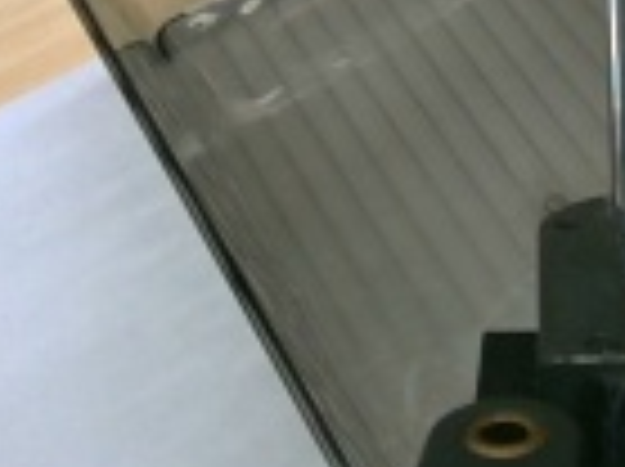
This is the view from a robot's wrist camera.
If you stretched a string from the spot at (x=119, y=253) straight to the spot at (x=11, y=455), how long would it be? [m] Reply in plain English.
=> The segment joining the spot at (x=119, y=253) and the spot at (x=11, y=455) has a length of 0.060m.
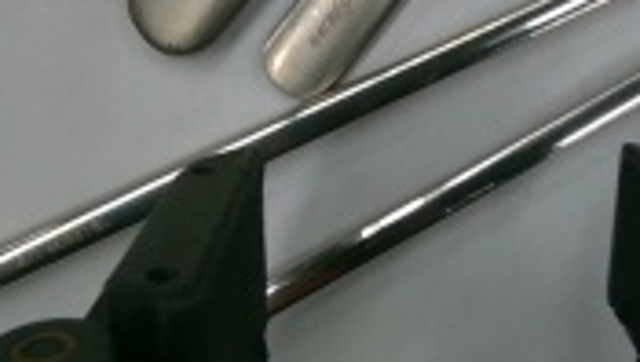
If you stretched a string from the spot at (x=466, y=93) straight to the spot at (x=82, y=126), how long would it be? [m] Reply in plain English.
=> The segment joining the spot at (x=466, y=93) and the spot at (x=82, y=126) has a length of 0.063m.
